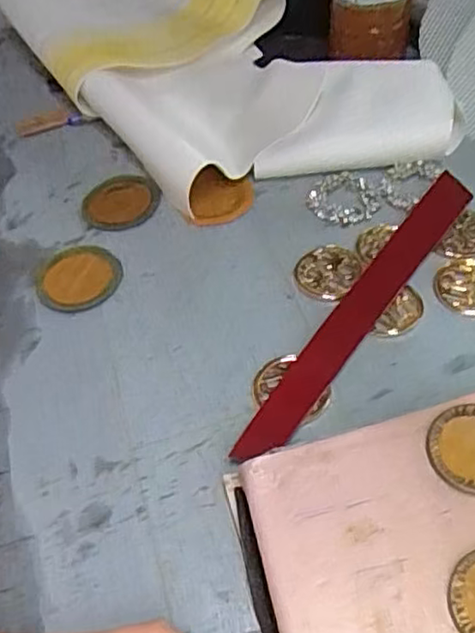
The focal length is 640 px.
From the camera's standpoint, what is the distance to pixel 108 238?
0.48 m

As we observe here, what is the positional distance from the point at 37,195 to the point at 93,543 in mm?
294

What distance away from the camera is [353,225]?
1.517 ft

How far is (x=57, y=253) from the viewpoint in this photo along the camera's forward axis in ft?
1.56

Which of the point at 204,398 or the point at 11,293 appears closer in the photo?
the point at 204,398

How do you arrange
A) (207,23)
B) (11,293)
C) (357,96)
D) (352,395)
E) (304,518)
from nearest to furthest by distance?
(304,518)
(352,395)
(11,293)
(357,96)
(207,23)

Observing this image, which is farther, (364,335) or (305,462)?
(364,335)

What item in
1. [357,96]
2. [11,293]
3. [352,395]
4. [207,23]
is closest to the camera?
[352,395]

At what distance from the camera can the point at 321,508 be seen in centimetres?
29.2

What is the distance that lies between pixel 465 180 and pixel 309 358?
0.20 meters

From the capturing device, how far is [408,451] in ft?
1.00

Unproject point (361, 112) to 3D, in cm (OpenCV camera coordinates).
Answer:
(9.3, -15.1, 49.8)

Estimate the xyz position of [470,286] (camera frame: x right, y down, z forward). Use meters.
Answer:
(0.151, -0.018, 0.417)

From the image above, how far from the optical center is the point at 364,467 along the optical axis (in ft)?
0.99

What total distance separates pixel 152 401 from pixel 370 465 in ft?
0.48

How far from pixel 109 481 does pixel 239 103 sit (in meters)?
0.34

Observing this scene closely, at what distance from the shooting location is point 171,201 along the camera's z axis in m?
0.50

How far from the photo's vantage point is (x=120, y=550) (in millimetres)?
329

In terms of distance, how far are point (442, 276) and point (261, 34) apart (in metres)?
0.31

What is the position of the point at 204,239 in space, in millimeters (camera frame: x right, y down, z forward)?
(-24, -54, 472)

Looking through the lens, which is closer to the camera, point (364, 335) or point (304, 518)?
point (304, 518)

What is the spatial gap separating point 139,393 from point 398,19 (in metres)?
0.38

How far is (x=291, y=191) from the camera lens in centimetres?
49.6
